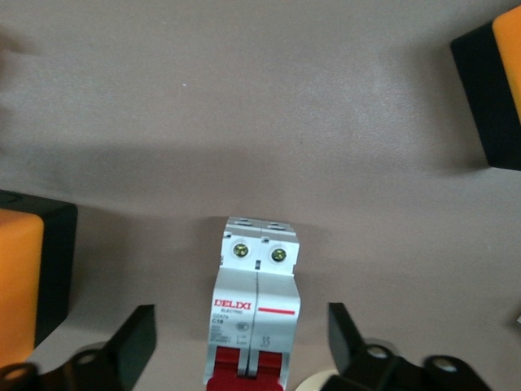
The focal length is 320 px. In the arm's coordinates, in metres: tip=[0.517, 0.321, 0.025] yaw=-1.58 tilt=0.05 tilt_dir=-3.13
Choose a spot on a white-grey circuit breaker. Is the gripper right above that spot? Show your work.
White-grey circuit breaker: pixel (256, 294)
Spot straight below the gripper: (241, 311)
Error right in the picture ~ 0.009 m
Error up in the picture ~ 0.025 m
Picture right, in the arm's axes = (cos(yaw), sin(yaw)) = (cos(-1.58), sin(-1.58)) = (-0.009, -1.000)
Picture up, in the arm's axes = (-sin(yaw), cos(yaw)) = (1.000, -0.009)
Move = error right * picture right + error up * picture up = 0.009 * (-0.009, -1.000) + 0.025 * (1.000, -0.009) = (0.025, -0.009) m
New position = tip + move = (0.517, 0.321) + (0.025, -0.009) = (0.542, 0.312) m
Distance to move = sqrt(0.025**2 + (-0.009)**2) = 0.027 m
Lined up (within 0.02 m)? 0.027 >= 0.02, so no
